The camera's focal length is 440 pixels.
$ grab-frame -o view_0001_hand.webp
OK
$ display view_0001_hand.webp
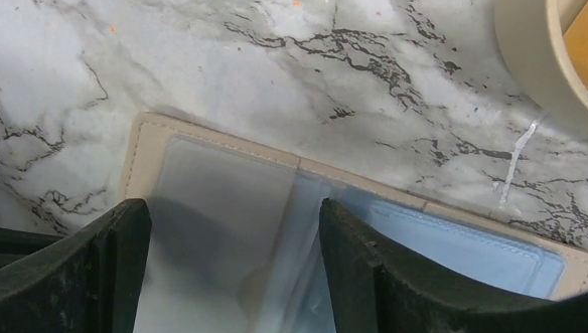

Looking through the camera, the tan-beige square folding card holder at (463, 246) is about 15 cm away.
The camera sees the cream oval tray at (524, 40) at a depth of 11 cm.
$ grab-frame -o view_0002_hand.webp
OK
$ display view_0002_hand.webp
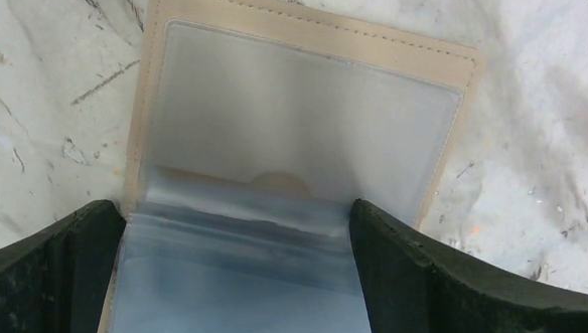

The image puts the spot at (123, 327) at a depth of 16 cm.
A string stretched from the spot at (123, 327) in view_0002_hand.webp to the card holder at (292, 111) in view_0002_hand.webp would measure 10 cm.
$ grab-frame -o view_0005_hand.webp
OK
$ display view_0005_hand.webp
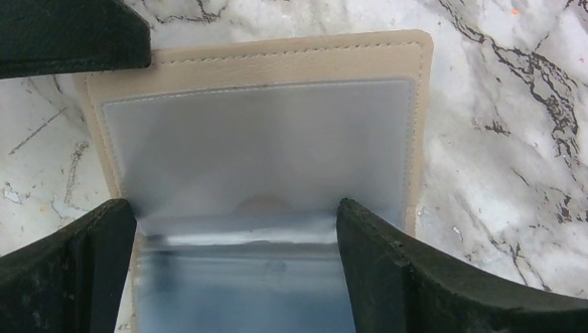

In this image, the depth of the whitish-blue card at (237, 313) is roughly 16 cm.
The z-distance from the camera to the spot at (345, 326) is 16 cm.
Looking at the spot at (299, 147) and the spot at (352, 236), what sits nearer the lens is the spot at (352, 236).
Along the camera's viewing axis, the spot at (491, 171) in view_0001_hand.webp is 15 cm out.
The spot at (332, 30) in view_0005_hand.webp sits 15 cm from the camera.
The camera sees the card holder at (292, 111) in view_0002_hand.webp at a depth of 14 cm.
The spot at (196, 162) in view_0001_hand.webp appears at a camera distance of 15 cm.
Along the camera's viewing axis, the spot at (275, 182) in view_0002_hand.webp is 15 cm out.
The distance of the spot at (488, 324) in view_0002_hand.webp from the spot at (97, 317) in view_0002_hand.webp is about 11 cm.
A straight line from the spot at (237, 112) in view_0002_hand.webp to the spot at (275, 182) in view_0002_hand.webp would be 3 cm long.
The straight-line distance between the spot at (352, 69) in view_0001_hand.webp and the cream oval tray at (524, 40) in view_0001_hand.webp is 5 cm.
